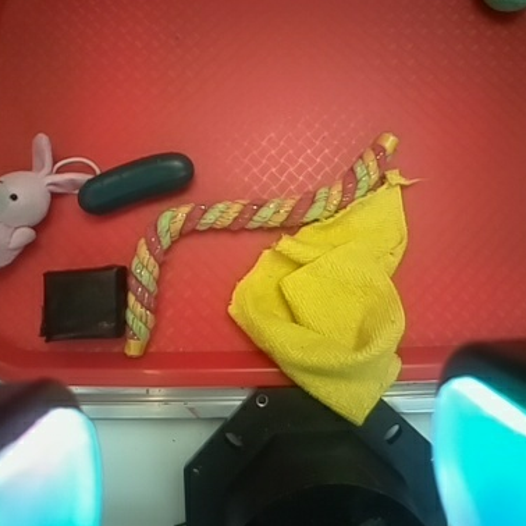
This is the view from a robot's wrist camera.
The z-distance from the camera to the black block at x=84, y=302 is 26.1cm.
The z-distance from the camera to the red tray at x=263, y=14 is 29.8cm.
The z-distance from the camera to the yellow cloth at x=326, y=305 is 25.9cm.
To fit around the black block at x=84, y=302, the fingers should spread 4.8cm.
